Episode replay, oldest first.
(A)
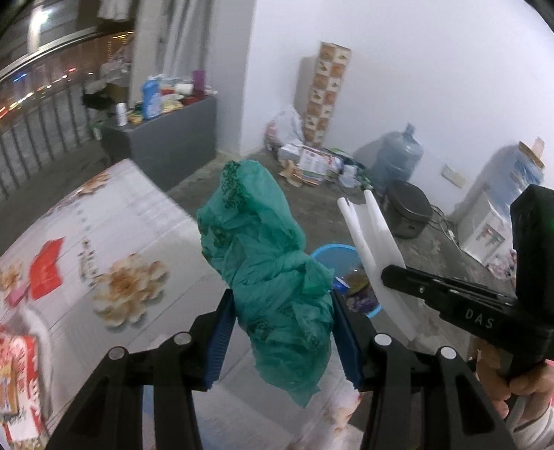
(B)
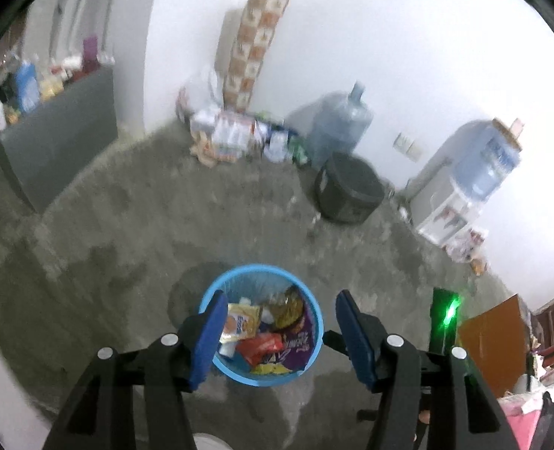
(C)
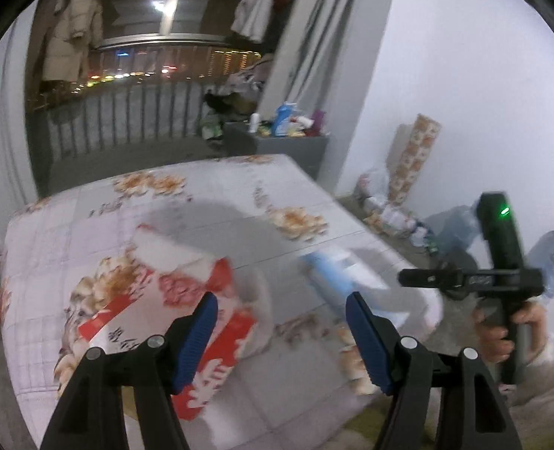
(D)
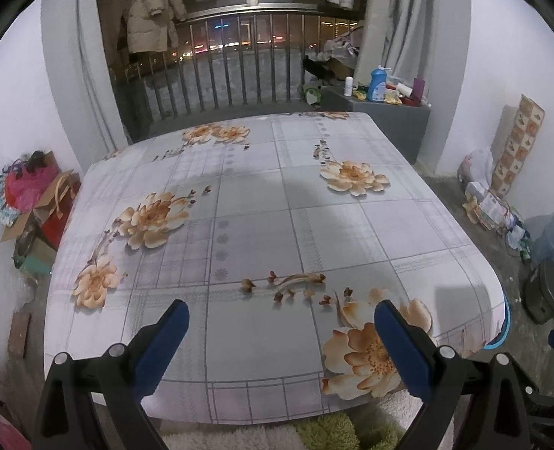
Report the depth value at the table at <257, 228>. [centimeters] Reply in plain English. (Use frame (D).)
The camera sees the table at <257, 228> at a depth of 27.5 centimeters.
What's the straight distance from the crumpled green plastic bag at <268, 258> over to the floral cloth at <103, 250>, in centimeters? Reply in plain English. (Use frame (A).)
A string stretched from the crumpled green plastic bag at <268, 258> to the floral cloth at <103, 250> would measure 29.4 centimeters.
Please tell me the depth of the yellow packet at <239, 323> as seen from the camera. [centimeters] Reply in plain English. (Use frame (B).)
The range from the camera to the yellow packet at <239, 323> is 45.5 centimeters.
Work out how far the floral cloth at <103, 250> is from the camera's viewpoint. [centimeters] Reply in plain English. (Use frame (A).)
The depth of the floral cloth at <103, 250> is 26.3 centimeters.
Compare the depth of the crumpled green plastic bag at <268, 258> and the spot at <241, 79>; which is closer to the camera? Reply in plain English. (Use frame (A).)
In the depth comparison of the crumpled green plastic bag at <268, 258> and the spot at <241, 79>, the closer one is the crumpled green plastic bag at <268, 258>.
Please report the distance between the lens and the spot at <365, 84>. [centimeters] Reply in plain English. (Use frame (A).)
The spot at <365, 84> has a depth from the camera of 115.6 centimeters.
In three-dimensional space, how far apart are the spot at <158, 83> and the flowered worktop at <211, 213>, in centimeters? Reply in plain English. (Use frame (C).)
From the spot at <158, 83> to the flowered worktop at <211, 213> it is 212.1 centimeters.
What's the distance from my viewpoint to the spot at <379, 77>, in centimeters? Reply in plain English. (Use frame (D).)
The spot at <379, 77> lies at roughly 82.9 centimeters from the camera.
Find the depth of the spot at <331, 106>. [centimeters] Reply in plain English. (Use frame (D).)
The distance between the camera and the spot at <331, 106> comes out to 109.7 centimeters.
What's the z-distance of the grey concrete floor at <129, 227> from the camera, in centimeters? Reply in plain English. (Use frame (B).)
The range from the camera to the grey concrete floor at <129, 227> is 64.8 centimeters.
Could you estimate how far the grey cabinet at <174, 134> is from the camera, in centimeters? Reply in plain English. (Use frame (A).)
In camera coordinates, the grey cabinet at <174, 134> has a depth of 93.2 centimeters.
